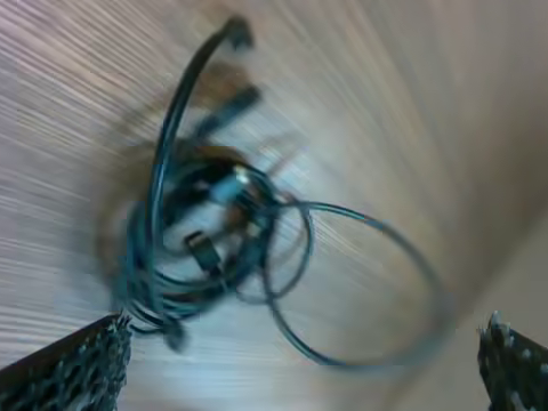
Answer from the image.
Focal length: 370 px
The depth of the spot at pixel (330, 87) is 26.8 cm.
Behind the spot at pixel (59, 174), at a greater camera distance, sits the spot at pixel (297, 39), by 3.4 cm.
Between the spot at pixel (59, 154) and the spot at pixel (38, 307), the one that comes first in depth is the spot at pixel (59, 154).
